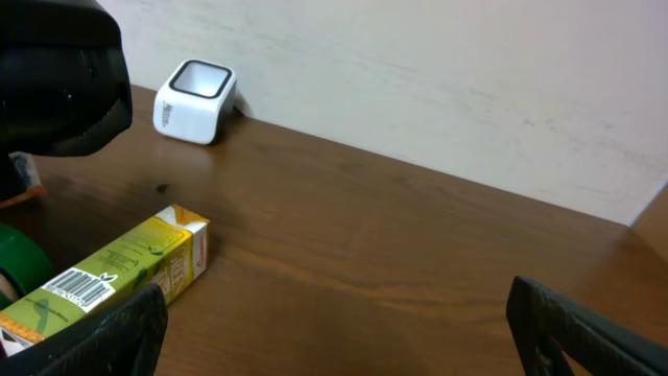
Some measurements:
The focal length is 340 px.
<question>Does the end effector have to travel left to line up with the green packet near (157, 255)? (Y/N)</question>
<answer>Y</answer>
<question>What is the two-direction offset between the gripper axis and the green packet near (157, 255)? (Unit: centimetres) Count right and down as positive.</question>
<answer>[-12.0, 6.8]</answer>
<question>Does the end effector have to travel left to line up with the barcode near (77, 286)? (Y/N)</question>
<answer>Y</answer>
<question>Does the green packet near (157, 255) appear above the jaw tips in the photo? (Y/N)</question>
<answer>Y</answer>
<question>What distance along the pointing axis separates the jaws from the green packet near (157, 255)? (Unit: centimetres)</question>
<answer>11.8</answer>
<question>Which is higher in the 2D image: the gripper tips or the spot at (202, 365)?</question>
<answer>the gripper tips</answer>
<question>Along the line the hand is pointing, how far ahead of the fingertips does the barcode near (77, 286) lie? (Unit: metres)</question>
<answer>0.081</answer>
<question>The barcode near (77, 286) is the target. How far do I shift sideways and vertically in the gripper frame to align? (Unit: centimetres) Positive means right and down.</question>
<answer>[-14.9, 6.4]</answer>
